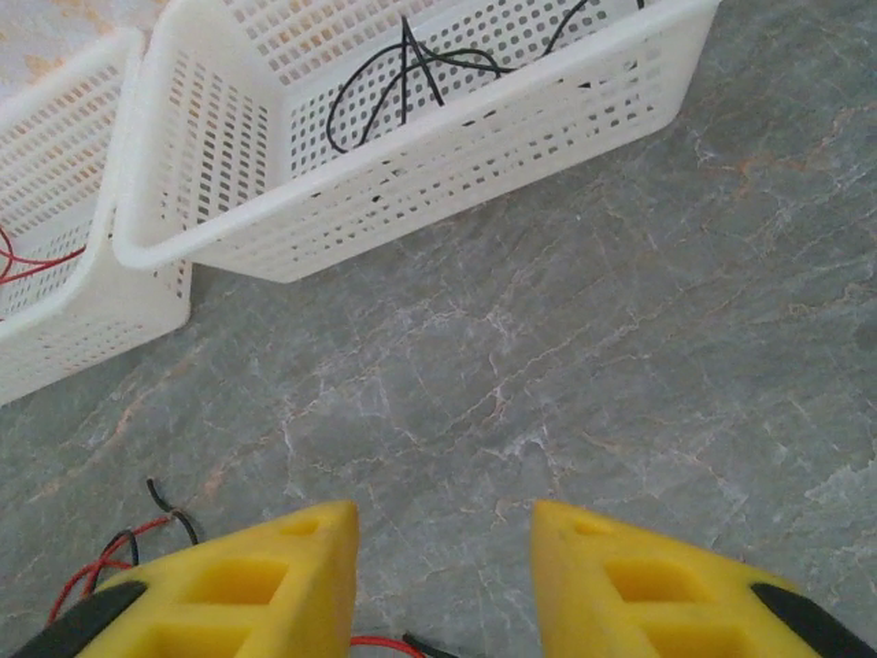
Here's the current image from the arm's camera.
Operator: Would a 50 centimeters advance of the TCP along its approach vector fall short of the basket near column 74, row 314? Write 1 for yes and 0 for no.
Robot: 0
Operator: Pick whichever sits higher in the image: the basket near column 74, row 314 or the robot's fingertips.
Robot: the basket near column 74, row 314
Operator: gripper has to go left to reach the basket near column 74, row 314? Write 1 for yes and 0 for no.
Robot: 1
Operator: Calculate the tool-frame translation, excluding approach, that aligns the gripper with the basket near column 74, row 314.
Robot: left 22.5 centimeters, down 6.3 centimeters
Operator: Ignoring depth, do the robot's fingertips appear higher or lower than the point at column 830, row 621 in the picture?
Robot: higher
